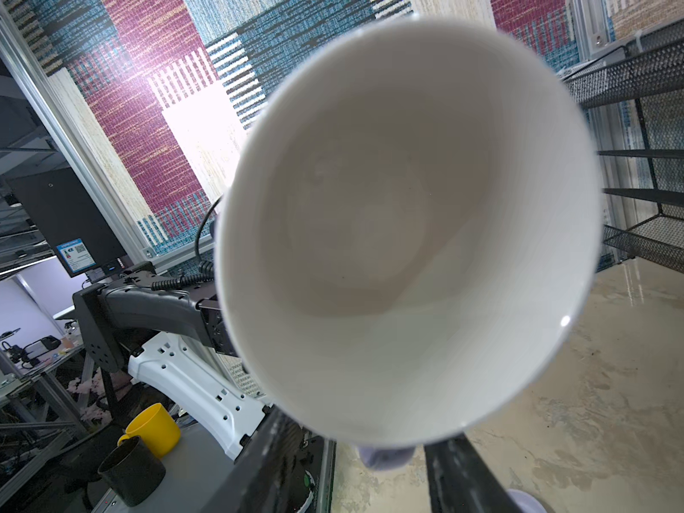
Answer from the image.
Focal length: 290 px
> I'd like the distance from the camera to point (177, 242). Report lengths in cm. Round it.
70 centimeters from the camera.
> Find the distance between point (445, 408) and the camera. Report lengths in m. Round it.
The camera is 0.07 meters from point (445, 408).
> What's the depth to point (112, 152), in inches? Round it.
Roughly 25 inches.
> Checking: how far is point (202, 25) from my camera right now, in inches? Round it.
That's 22 inches.
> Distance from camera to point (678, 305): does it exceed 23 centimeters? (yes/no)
Yes.
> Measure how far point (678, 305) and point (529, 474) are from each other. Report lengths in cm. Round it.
The distance is about 38 centimeters.
